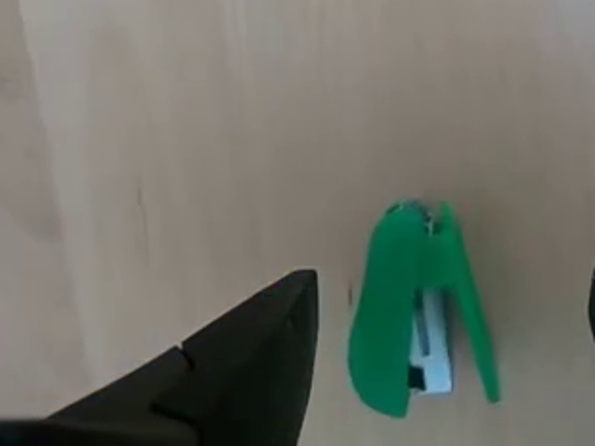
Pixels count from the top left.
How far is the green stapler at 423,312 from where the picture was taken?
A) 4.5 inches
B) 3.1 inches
A) 4.5 inches
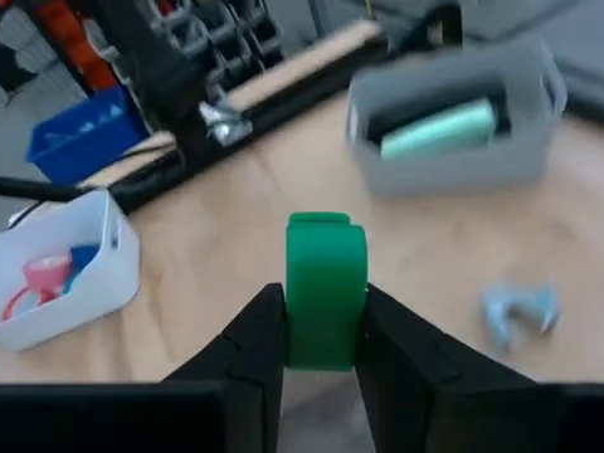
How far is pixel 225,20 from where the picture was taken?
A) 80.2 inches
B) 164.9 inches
A) 80.2 inches
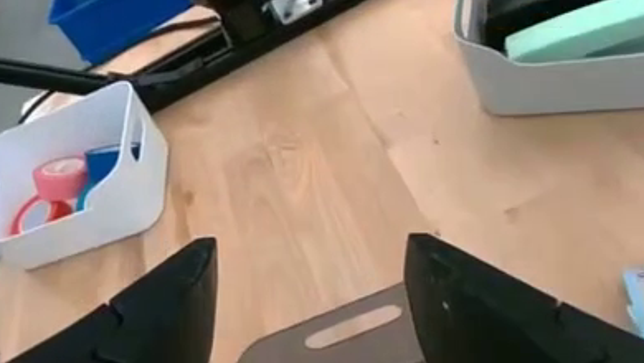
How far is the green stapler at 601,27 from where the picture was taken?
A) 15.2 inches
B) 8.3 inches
A) 15.2 inches
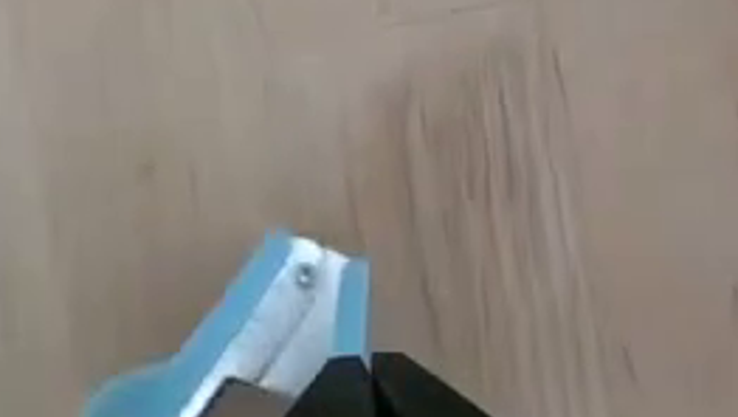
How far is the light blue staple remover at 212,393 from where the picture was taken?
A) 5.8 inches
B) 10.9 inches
A) 5.8 inches
